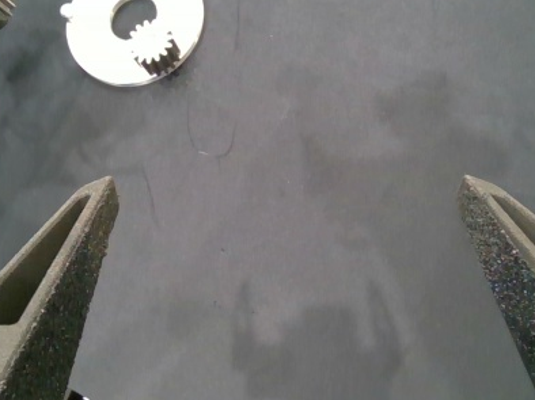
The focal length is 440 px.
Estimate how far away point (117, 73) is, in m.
0.41
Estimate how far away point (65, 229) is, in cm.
10.1
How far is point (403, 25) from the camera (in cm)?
38.7
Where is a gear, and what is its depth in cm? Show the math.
Position in the image: (154, 46)
Opposite edges: (136, 30), (173, 67)
Apparent size = sqrt((173 - 136)^2 + (67 - 30)^2) = 52 px
Physical size ≈ 4.8 cm
Depth = focal length * physical size / apparent size = 440 * 4.8 / 52 = 40.6 cm
